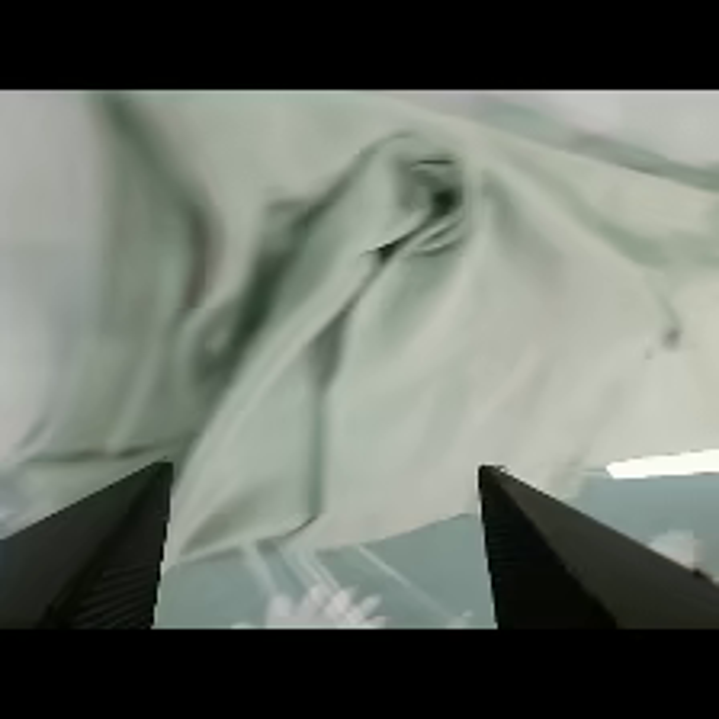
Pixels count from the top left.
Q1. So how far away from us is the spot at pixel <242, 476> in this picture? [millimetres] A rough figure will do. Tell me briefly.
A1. 301 mm from the camera.

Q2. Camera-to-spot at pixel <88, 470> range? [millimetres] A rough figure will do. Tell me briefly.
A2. Looks like 263 mm.

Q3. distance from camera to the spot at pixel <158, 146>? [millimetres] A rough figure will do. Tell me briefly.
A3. Depth: 220 mm.

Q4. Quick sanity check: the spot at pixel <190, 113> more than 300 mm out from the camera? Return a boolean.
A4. False

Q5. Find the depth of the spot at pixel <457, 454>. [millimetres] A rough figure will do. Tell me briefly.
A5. Depth: 369 mm.

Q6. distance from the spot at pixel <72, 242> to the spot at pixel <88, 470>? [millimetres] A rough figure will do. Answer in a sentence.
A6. My estimate is 83 mm.

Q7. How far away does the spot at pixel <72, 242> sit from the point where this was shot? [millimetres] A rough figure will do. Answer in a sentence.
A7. The depth is 221 mm.

